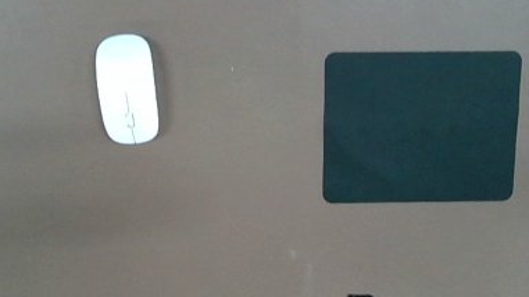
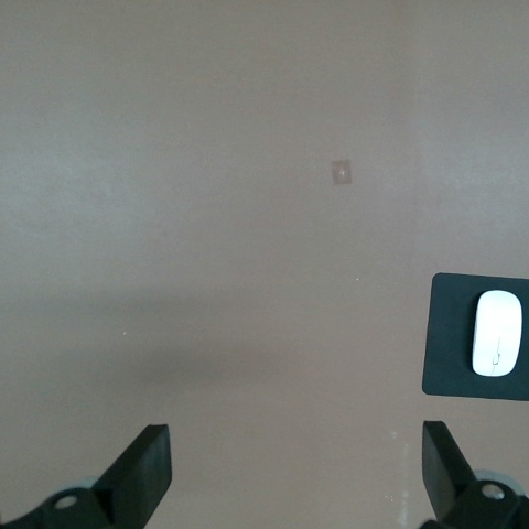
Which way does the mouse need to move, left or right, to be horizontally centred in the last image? left
